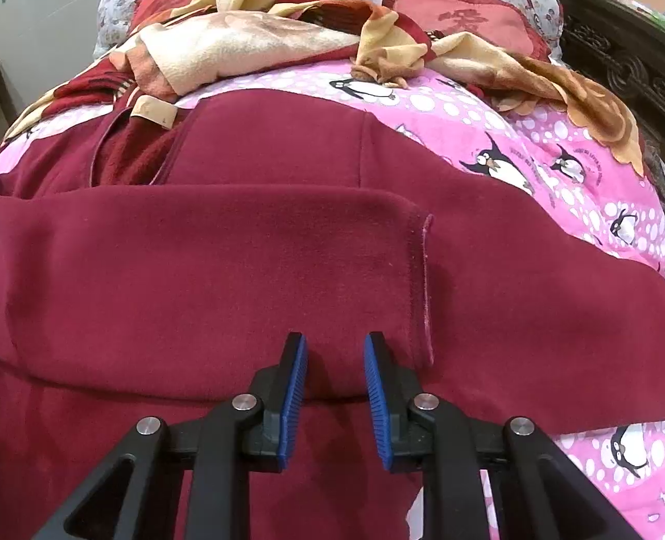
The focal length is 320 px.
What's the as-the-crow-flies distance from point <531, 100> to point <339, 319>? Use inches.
~15.0 inches
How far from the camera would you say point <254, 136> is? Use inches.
~6.4 inches
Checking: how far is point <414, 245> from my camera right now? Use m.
~0.127 metres
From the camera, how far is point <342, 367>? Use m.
~0.123 metres
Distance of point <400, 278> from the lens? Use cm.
~12.7 centimetres
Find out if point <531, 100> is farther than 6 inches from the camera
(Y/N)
Y
